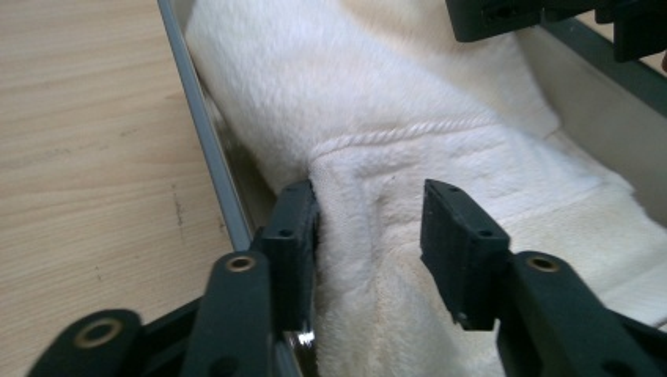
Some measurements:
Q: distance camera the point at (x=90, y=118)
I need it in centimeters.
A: 23 centimeters.
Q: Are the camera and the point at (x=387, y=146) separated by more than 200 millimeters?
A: No.
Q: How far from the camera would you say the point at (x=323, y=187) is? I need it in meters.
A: 0.11 meters.
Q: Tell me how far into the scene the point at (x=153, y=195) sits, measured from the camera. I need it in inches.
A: 8 inches.
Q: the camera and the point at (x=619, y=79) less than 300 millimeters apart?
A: Yes.
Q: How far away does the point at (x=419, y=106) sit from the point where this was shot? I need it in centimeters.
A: 16 centimeters.
